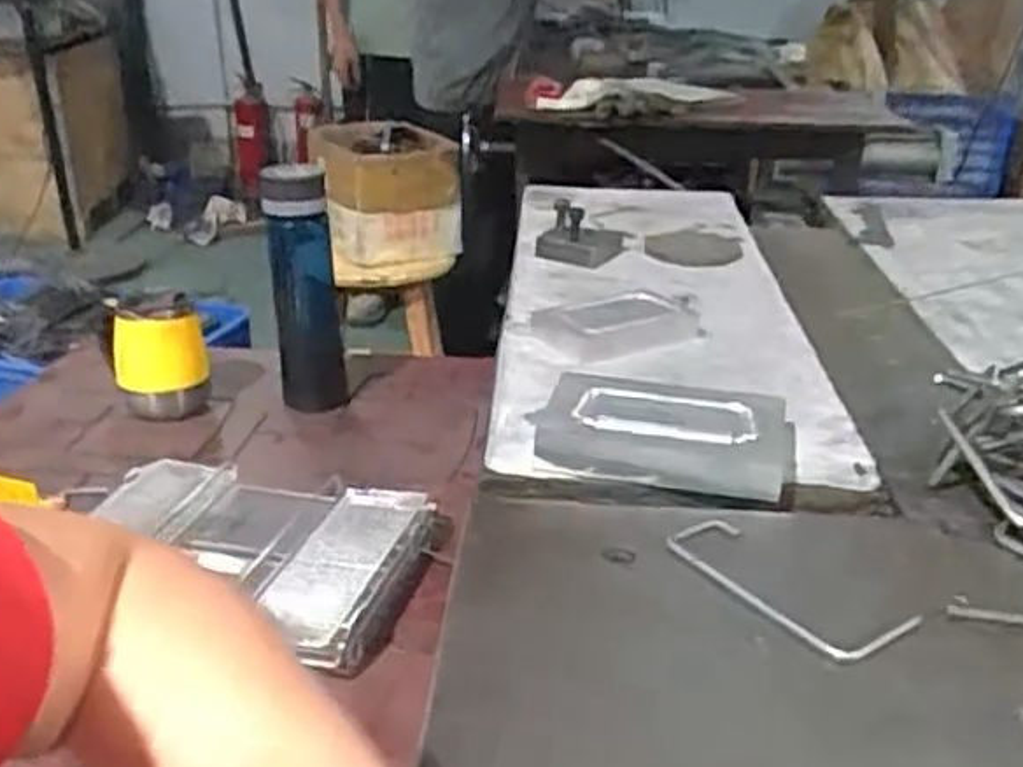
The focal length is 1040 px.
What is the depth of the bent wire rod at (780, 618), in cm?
50.9
